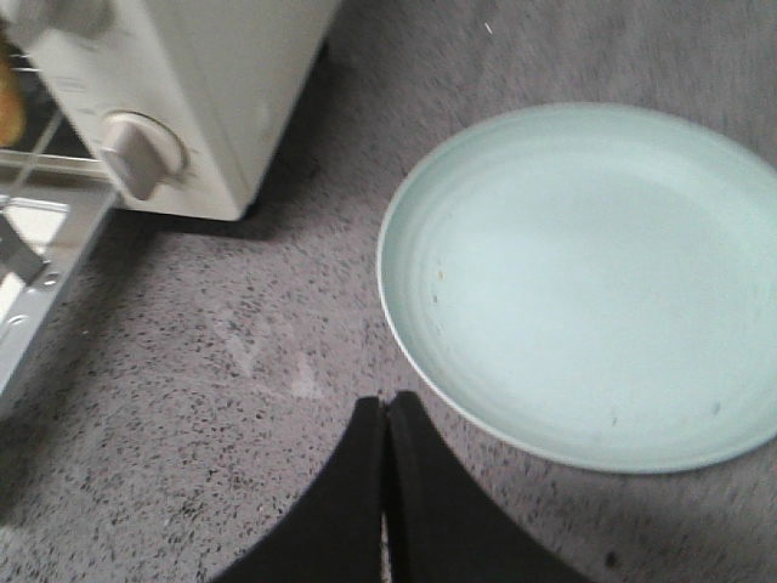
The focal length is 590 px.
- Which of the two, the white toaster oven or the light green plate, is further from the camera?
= light green plate
